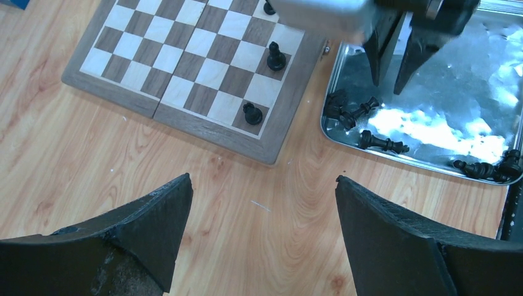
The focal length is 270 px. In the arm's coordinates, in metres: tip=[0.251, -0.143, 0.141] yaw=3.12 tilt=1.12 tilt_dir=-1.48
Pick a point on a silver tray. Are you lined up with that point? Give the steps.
Silver tray: at (452, 116)
Where the gripper would land if lowered vertically: (291, 194)
Offset right in the picture ≈ 0.159 m
Offset up in the picture ≈ 0.074 m
Picture right, in the arm's axes = (cos(yaw), sin(yaw)) = (cos(3.12), sin(3.12)) = (-1.000, 0.022)
Picture up, in the arm's axes = (-sin(yaw), cos(yaw)) = (-0.022, -1.000)
Move = offset right * picture right + offset up * picture up = 0.159 * (-1.000, 0.022) + 0.074 * (-0.022, -1.000) = (-0.161, -0.071) m
Goal = tip + move = (0.251, -0.143) + (-0.161, -0.071) = (0.090, -0.214) m
Distance to move = sqrt((-0.161)^2 + (-0.071)^2) = 0.176 m
Lined up (within 0.02 m)? 0.176 >= 0.02, so no
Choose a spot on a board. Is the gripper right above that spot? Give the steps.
Board: at (169, 57)
Where the gripper would land if lowered vertically: (291, 194)
Offset right in the picture ≈ -0.133 m
Offset up in the picture ≈ 0.151 m
Picture right, in the arm's axes = (cos(yaw), sin(yaw)) = (cos(3.12), sin(3.12)) = (-1.000, 0.022)
Picture up, in the arm's axes = (-sin(yaw), cos(yaw)) = (-0.022, -1.000)
Move = offset right * picture right + offset up * picture up = -0.133 * (-1.000, 0.022) + 0.151 * (-0.022, -1.000) = (0.130, -0.154) m
Goal = tip + move = (0.251, -0.143) + (0.130, -0.154) = (0.381, -0.297) m
Distance to move = sqrt(0.130^2 + (-0.154)^2) = 0.202 m
Lined up (within 0.02 m)? 0.202 >= 0.02, so no
